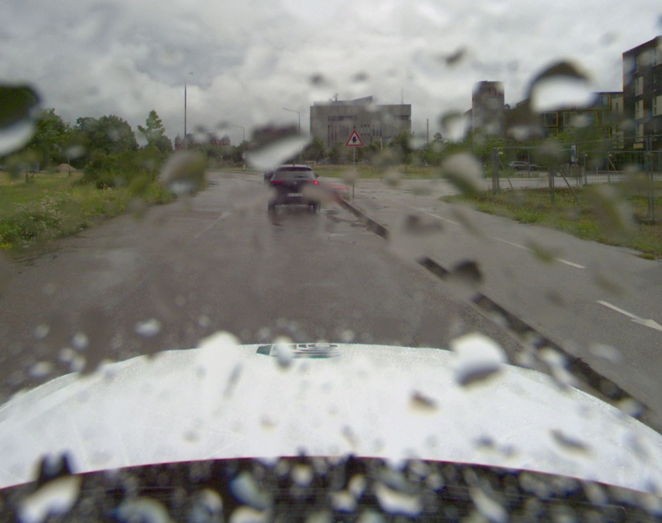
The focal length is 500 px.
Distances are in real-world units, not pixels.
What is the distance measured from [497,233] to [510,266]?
3.51 meters

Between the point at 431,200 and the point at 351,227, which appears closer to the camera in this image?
the point at 351,227

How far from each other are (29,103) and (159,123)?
1033cm

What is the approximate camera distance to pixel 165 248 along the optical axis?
9136 mm

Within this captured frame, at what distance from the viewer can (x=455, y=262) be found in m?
7.53

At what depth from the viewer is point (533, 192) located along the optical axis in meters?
22.7

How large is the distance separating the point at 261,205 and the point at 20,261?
713 centimetres

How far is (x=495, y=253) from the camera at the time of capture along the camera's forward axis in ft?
26.2

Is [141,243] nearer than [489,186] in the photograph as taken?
Yes

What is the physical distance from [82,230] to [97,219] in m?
2.18

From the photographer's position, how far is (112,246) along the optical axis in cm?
952

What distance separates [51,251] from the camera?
10604 millimetres

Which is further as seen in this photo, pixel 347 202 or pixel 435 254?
pixel 347 202

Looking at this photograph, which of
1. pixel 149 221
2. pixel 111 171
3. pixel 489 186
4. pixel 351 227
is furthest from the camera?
pixel 111 171

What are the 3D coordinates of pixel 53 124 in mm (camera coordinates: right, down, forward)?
(-16649, -7912, 27350)

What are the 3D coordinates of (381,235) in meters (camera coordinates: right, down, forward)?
(1.08, -0.63, 11.56)

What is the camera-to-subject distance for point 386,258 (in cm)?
821

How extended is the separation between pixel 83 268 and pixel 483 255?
611cm

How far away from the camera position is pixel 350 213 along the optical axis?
15.8m

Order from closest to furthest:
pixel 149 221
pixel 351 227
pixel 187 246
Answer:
pixel 187 246
pixel 351 227
pixel 149 221

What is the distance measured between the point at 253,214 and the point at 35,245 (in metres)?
6.76

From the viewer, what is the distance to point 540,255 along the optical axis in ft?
25.9

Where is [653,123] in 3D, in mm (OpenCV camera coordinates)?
(39463, -17049, 62421)
